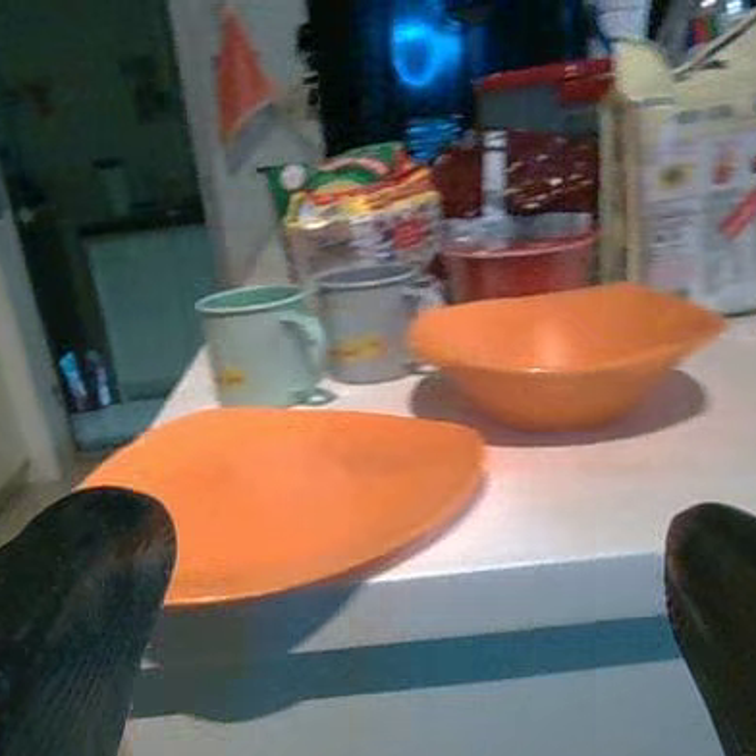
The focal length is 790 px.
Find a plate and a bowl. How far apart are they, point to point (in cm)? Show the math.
Plate: at (282, 500), depth ≈ 42.9 cm
Bowl: at (552, 265), depth ≈ 60.9 cm
Gap in the image plane ≈ 25.7 cm
Depth gap = 60.9 - 42.9 = 18.0 cm
Total distance = √(gap in the image plane² + depth gap²) = √(25.7² + 18.0²) = 31.4 cm
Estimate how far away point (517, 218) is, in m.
0.702
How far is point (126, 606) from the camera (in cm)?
8.6
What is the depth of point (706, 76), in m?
0.620
